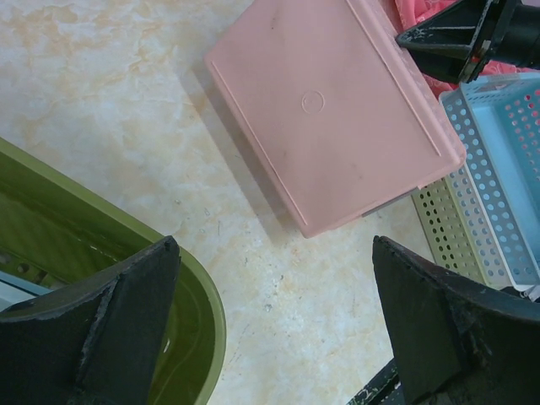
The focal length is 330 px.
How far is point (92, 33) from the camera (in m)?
0.42
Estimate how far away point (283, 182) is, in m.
0.40
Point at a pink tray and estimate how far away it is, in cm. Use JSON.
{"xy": [346, 126], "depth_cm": 34.2}
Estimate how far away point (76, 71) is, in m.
0.41
